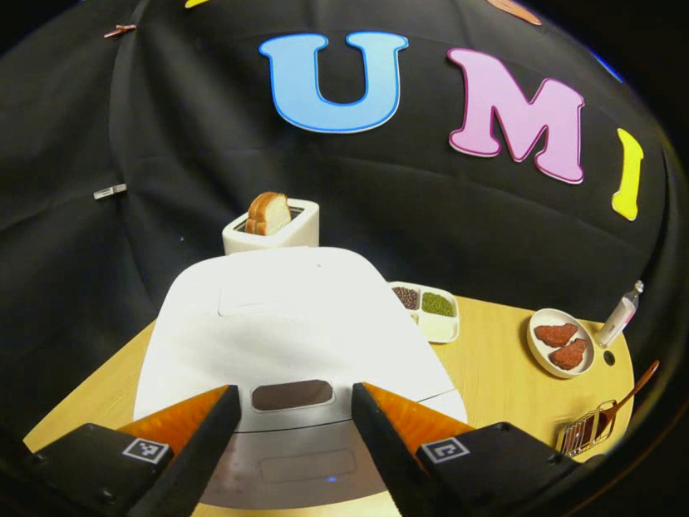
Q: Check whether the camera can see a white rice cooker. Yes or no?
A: yes
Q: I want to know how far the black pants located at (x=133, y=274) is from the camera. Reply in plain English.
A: I don't see the black pants anywhere in the frame.
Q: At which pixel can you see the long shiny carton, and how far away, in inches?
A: I can't answer that: there isn't a long shiny carton in the photo.
